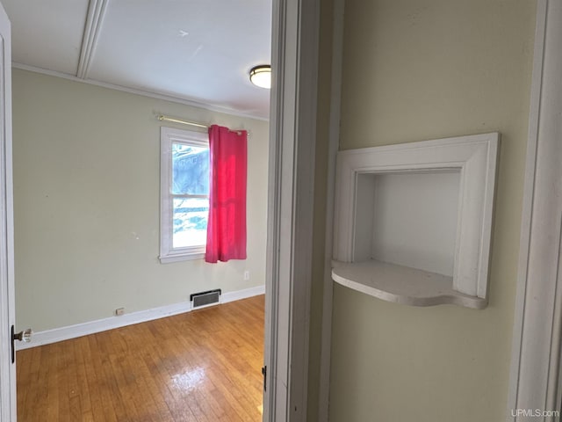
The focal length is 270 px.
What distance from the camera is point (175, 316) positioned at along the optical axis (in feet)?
10.6

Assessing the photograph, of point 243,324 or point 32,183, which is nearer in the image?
point 32,183

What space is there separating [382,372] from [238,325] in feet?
8.40

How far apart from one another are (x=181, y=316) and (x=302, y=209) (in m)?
3.04

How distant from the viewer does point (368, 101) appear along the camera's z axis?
2.60 feet

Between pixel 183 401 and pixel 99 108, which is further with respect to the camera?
pixel 99 108

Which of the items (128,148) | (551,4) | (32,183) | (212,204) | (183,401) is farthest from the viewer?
(212,204)

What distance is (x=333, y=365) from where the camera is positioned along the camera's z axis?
895mm

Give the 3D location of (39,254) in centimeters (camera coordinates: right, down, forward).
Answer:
(-222, 40, 249)

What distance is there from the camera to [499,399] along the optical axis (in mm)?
565

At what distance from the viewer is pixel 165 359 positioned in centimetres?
240

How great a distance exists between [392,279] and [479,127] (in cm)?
40

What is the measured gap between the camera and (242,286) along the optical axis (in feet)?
12.7

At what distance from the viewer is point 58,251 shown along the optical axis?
8.45 feet

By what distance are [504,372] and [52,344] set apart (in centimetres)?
343

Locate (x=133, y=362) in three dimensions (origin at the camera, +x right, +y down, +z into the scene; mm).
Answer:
(-1275, 1306, 2338)

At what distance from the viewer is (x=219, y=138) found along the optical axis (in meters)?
3.35

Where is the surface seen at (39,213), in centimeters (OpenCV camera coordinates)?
(-220, 2, 246)

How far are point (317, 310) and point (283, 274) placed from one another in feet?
0.57

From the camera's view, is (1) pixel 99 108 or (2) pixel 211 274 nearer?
(1) pixel 99 108

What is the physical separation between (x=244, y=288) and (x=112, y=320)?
5.31 ft

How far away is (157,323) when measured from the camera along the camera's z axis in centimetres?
303

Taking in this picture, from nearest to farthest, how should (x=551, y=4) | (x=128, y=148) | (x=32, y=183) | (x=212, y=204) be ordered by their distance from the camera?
1. (x=551, y=4)
2. (x=32, y=183)
3. (x=128, y=148)
4. (x=212, y=204)
